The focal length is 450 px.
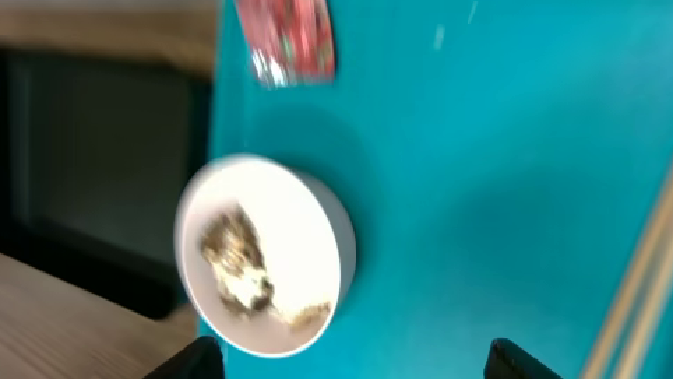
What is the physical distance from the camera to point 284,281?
11.90 inches

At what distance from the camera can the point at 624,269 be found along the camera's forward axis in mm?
225

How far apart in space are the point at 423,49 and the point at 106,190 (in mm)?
301

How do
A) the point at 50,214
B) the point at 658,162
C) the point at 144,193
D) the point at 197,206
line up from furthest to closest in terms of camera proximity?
the point at 50,214
the point at 144,193
the point at 197,206
the point at 658,162

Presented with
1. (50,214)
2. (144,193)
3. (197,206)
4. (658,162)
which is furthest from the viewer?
(50,214)

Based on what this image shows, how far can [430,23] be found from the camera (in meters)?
0.259

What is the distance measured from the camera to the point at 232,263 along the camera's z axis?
1.005 feet

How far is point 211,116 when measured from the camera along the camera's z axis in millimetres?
324

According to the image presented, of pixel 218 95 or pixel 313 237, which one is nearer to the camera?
pixel 313 237

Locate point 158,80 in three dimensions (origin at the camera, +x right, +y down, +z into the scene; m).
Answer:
(-0.140, -0.086, 0.361)

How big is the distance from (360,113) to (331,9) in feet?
0.225

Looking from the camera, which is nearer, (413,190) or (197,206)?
(413,190)

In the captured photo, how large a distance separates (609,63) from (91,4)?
0.391m

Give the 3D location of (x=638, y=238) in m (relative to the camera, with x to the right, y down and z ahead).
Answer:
(0.152, 0.025, 0.221)

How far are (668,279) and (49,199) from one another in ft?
1.634

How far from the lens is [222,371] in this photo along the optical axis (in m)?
0.098

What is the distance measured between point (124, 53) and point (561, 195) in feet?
1.131

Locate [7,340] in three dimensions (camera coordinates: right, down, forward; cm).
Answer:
(-36.6, 16.8, 51.1)

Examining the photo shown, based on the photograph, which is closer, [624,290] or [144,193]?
[624,290]

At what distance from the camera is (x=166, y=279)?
38.1 centimetres

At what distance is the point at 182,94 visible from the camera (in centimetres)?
35.2

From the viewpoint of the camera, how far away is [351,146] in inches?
11.44

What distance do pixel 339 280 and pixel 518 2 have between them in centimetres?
17.8
